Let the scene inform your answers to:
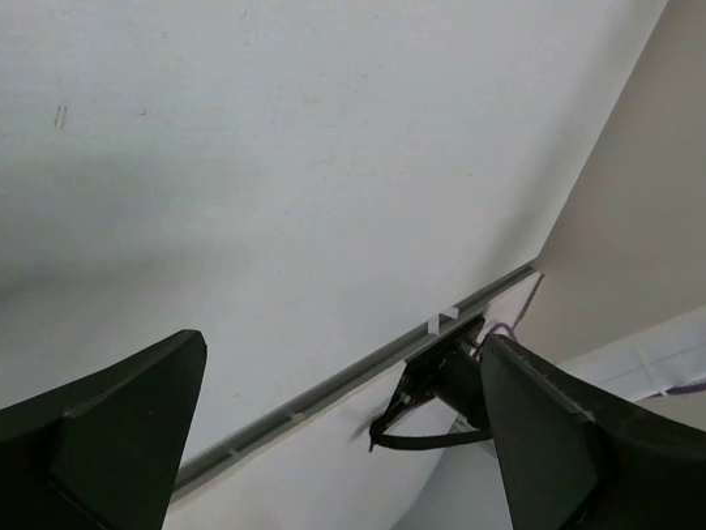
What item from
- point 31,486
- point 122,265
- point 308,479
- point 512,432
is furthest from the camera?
point 308,479

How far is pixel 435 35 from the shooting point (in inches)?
10.42

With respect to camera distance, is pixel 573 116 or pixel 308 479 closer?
pixel 308 479

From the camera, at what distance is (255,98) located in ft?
0.645

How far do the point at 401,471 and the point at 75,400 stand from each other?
30.26 inches

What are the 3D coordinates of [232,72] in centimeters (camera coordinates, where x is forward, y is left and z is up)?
(18.3, 4.2, 6.8)

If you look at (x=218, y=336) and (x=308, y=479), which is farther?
(x=308, y=479)

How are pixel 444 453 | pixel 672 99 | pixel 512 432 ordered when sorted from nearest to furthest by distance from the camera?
pixel 512 432
pixel 672 99
pixel 444 453

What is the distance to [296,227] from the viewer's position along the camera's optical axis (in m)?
0.259

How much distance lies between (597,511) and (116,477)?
8.6cm

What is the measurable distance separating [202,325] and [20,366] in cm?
7.9

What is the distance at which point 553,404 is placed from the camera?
0.093m

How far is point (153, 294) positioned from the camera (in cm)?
20.7

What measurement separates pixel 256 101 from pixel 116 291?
8.9 cm

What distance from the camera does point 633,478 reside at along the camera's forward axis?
2.58 inches

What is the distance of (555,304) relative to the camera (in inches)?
30.81

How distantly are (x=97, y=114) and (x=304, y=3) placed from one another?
86 mm

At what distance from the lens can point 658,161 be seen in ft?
2.116

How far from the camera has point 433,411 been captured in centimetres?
71.8

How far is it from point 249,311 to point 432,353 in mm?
311

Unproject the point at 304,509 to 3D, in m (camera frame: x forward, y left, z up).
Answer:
(0.501, 0.048, -0.245)

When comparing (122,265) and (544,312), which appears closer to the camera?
(122,265)

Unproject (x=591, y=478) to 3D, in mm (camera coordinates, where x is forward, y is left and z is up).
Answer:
(77, -37, -33)
